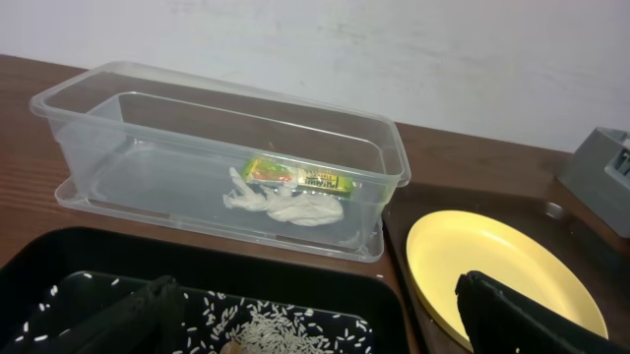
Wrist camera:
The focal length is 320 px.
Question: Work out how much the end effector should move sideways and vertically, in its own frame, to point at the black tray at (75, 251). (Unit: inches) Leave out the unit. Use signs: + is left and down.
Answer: [+7.1, +3.2]

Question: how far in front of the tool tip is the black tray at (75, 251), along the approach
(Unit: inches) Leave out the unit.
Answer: 4.6

